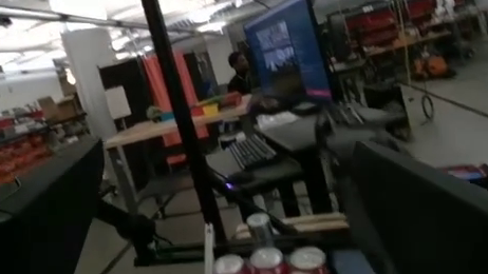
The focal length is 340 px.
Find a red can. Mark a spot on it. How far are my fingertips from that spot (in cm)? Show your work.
Where the fingertips would meet: pixel (238, 154), depth ≈ 10.9 cm
Red can: pixel (231, 269), depth ≈ 57.1 cm
Forward = object depth − fingertip depth = 57.1 − 10.9 = 46.2 cm
Right of the fingertips ≈ 3.4 cm
Down from the fingertips ≈ 27.2 cm
Straight-line distance = √(forward² + right² + down²) = √(46.2² + 3.4² + 27.2²) = 53.7 cm
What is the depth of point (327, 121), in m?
0.435
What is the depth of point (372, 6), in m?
4.794
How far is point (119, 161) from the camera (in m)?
3.070
